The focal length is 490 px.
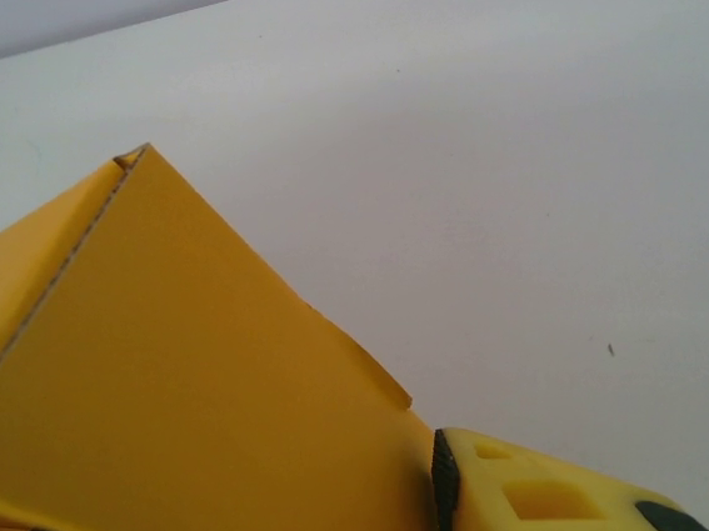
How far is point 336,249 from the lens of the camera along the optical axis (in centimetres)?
28.8

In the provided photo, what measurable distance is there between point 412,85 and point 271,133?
10.1 cm

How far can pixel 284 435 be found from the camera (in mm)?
72

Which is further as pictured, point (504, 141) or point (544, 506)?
point (504, 141)

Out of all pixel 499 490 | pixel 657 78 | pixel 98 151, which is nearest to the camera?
pixel 499 490

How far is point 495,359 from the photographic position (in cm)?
23.2

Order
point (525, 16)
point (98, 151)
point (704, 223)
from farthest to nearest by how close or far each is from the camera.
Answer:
point (98, 151) > point (525, 16) > point (704, 223)

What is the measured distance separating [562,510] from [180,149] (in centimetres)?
36.3

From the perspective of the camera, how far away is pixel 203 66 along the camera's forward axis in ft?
1.302

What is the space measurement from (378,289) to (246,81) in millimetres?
206

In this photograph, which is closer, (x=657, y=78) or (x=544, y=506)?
(x=544, y=506)

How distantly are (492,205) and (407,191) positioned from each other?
50mm

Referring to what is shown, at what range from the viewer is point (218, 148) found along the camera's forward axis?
356 millimetres

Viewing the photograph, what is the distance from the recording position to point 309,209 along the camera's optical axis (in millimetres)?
305

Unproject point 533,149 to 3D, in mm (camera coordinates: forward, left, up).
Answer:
(264, -97, 63)

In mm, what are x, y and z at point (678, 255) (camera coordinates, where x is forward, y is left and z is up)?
(219, -148, 5)

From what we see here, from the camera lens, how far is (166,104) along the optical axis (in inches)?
15.61

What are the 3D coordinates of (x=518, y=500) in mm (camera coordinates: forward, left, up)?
(72, -24, -35)

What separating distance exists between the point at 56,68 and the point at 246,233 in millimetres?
326

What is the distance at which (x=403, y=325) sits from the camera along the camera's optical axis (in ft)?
0.839

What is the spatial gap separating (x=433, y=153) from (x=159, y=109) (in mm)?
241

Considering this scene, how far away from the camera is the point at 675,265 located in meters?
0.218

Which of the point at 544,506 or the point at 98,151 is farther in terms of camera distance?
the point at 98,151
